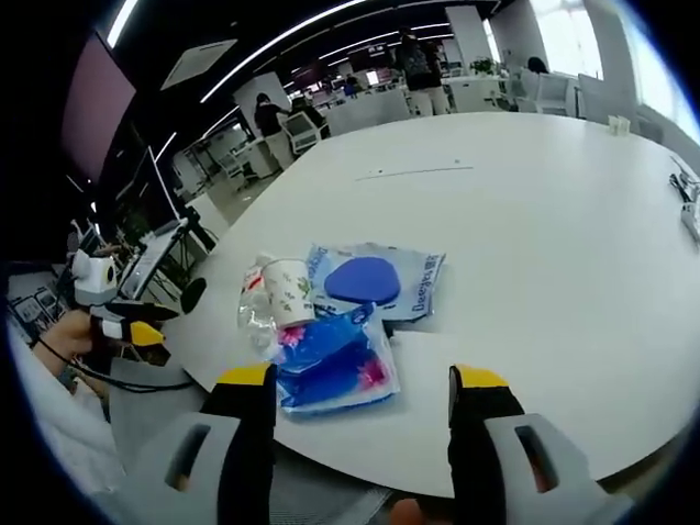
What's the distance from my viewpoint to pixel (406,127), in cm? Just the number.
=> 81.6
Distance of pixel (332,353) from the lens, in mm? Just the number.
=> 208
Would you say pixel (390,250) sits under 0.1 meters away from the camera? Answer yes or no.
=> No
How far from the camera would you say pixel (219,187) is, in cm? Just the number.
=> 416.4
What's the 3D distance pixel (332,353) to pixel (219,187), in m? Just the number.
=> 5.114
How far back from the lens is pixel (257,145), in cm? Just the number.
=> 342.3
